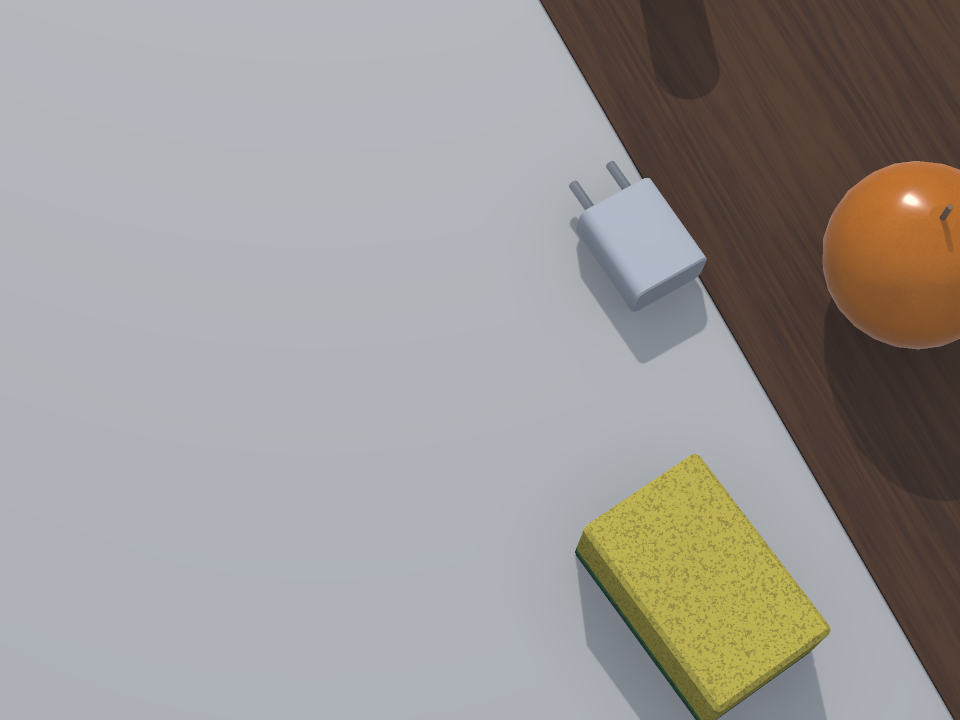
Query: Could you estimate how far the sponge at (700,589) is from the camera?
Result: Roughly 28.3 in
Query: Give the depth of the plug at (638,241) relative to the camera.
Result: Roughly 30.8 in
Query: Where along the depth axis is point (938,232), counting from the camera?
Result: Roughly 29.0 in
Query: Roughly how far is the plug at (638,241) from the sponge at (700,589) in the actual scene?
Result: Roughly 6.0 in
Query: camera to point (732,513) distance pls
Result: Roughly 28.7 in
Query: Quick check: how far is point (703,70) from point (665,641)?
Result: Roughly 10.6 in
Query: What is the direct line distance between point (475,130) and point (732,513)?
Result: Roughly 8.3 in
